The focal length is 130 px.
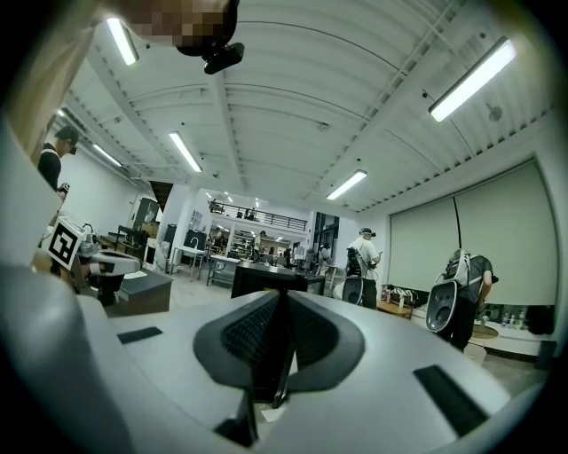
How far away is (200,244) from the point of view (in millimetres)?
3590

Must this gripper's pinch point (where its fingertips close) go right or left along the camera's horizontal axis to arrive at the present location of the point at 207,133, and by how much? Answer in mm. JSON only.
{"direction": "left", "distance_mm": 1354}

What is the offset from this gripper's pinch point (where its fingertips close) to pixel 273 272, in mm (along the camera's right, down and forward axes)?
(-46, 216, 632)

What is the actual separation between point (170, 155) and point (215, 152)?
1437mm

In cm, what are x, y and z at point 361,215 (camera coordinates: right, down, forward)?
(262.2, -35.3, 408.7)

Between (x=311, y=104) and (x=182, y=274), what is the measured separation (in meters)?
4.737

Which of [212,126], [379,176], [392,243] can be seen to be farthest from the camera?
[392,243]

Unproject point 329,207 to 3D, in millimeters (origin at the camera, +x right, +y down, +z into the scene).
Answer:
(1496, -568, 4142)

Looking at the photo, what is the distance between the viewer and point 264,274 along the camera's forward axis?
725 millimetres

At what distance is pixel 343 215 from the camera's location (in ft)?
13.841

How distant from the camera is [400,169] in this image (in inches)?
75.53

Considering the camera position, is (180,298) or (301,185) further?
(301,185)

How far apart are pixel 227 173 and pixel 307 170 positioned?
6.750ft

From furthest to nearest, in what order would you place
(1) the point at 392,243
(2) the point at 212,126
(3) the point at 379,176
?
(1) the point at 392,243, (3) the point at 379,176, (2) the point at 212,126

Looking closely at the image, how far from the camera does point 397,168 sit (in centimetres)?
193.6

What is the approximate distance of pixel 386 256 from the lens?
3.001 m

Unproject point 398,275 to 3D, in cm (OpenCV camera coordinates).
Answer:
(287.3, 124.6, 262.3)

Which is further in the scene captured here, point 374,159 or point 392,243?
point 392,243

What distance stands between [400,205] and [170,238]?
251.66 inches

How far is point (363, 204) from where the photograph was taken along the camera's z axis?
11.798 feet

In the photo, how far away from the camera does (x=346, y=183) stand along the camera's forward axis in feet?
7.374

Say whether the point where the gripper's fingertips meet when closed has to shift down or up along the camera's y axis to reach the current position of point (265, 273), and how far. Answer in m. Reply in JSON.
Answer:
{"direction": "down", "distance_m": 0.219}

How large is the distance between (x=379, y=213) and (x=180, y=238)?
5735mm

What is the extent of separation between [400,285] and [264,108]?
446.4cm

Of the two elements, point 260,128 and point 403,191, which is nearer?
point 260,128

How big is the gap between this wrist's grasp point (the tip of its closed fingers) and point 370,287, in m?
2.232

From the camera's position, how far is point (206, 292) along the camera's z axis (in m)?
2.530
